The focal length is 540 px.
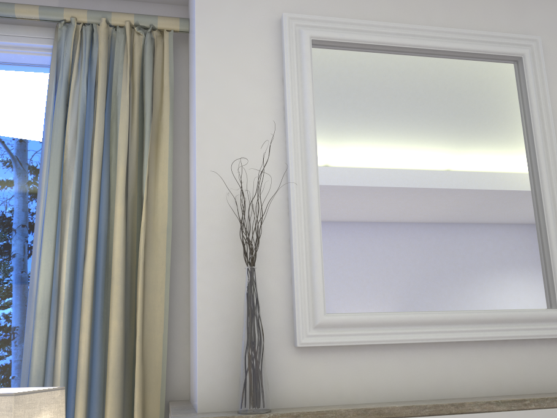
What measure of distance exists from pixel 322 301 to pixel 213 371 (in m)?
0.32

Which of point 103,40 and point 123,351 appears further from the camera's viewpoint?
point 103,40

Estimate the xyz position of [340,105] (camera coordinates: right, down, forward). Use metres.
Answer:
(0.18, -0.30, 1.57)

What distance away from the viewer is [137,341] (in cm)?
157

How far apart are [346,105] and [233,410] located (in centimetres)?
89

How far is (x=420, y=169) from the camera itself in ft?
5.16

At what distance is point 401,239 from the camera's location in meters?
1.51

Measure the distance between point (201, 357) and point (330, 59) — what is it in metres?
0.91

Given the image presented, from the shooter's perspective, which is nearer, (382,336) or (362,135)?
(382,336)

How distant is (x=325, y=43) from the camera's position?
1602mm

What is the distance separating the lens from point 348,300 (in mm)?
1429

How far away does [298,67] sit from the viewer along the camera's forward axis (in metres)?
1.56

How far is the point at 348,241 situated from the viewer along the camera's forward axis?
1471 millimetres

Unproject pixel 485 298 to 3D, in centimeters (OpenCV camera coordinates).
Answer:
(58, 25, 151)

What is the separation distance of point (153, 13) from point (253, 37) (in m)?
0.57

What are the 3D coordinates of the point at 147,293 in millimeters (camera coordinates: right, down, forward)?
(-400, 258, 1642)

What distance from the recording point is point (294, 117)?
1514 mm

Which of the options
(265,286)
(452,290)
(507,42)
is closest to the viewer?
(265,286)

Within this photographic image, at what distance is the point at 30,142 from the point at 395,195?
1.21 metres

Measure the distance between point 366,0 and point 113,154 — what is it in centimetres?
91

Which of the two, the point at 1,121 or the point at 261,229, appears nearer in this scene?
the point at 261,229

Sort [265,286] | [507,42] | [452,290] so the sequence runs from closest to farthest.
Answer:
1. [265,286]
2. [452,290]
3. [507,42]

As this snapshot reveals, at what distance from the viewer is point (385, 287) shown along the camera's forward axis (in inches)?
57.5
